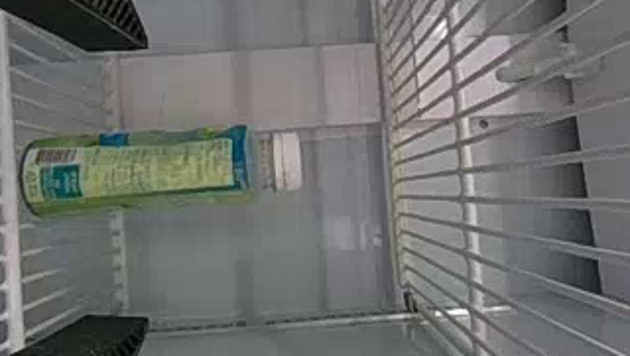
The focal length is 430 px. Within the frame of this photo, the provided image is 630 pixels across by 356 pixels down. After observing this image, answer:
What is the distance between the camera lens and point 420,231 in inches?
16.85

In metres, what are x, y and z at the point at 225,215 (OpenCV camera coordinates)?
(-0.094, 0.039, 0.444)

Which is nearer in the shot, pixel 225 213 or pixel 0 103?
pixel 0 103

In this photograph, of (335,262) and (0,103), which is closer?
(0,103)

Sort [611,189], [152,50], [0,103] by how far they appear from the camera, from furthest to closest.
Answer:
1. [152,50]
2. [611,189]
3. [0,103]

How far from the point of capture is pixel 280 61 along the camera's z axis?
1.426ft

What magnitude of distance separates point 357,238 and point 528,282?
186mm

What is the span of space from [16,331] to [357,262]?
0.992ft

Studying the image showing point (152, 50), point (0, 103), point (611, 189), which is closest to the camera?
point (0, 103)

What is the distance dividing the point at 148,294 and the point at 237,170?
249 mm

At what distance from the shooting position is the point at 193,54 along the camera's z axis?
432 millimetres

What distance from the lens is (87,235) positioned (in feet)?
1.362

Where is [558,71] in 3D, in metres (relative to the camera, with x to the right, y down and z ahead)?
(0.092, -0.040, 0.162)

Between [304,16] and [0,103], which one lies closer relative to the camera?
[0,103]

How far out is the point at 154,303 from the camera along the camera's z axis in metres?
0.442

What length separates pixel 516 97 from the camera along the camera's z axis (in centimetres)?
44.1

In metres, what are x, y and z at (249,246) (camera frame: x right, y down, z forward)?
(-0.069, 0.072, 0.447)

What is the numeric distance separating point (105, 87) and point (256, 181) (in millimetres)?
239

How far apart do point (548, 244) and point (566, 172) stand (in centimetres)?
32.8

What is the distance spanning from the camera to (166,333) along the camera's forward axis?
1.285 ft

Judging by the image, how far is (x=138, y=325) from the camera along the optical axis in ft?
0.529

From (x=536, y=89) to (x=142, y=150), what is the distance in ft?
1.258

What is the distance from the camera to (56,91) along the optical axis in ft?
1.330
